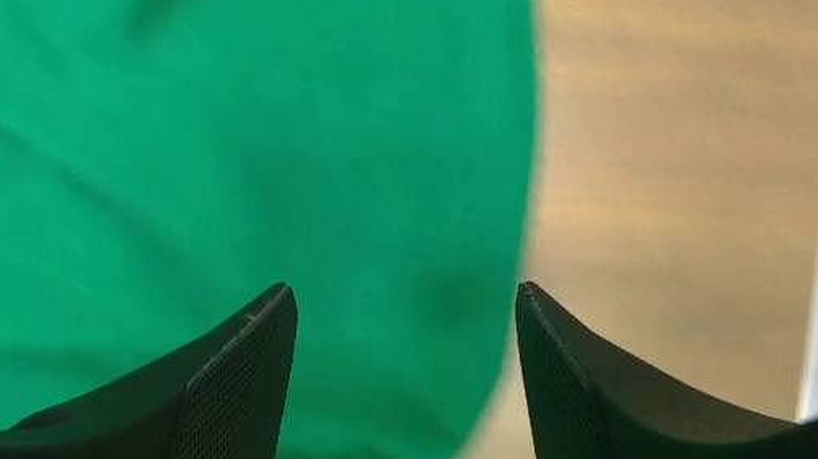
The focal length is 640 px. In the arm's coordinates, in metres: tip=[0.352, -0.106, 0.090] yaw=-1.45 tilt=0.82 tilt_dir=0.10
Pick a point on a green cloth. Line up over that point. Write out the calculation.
Green cloth: pixel (219, 54)
Spot straight below the gripper: (407, 259)
Offset right in the image ≈ -0.062 m
Offset up in the image ≈ 0.071 m
Image right, in the arm's axes = (cos(yaw), sin(yaw)) = (cos(-1.45), sin(-1.45)) = (0.121, -0.993)
Image up, in the arm's axes = (-sin(yaw), cos(yaw)) = (0.993, 0.121)
Move = offset right × image right + offset up × image up = -0.062 × (0.121, -0.993) + 0.071 × (0.993, 0.121) = (0.063, 0.070) m
New position = tip + move = (0.352, -0.106) + (0.063, 0.070) = (0.415, -0.036) m
Distance to move = √(0.063² + 0.070²) = 0.094 m
Already lined up (within 0.02 m)? 0.094 ≥ 0.02, so no
